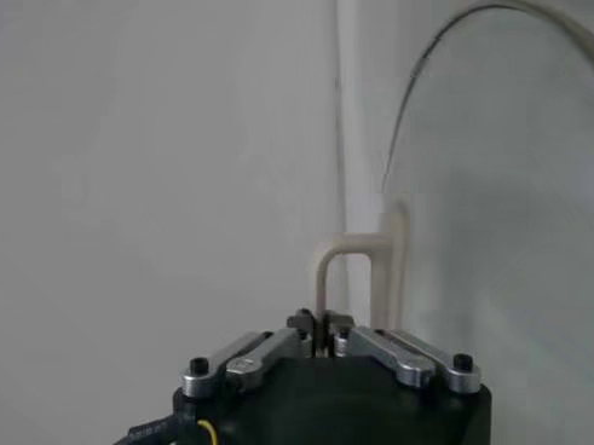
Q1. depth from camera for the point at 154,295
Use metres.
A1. 0.542

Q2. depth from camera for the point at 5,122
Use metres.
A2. 0.469

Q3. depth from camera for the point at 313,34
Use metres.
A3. 0.488

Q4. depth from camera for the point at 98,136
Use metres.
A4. 0.489

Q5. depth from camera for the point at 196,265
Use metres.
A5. 0.538

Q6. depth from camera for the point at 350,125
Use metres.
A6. 0.459

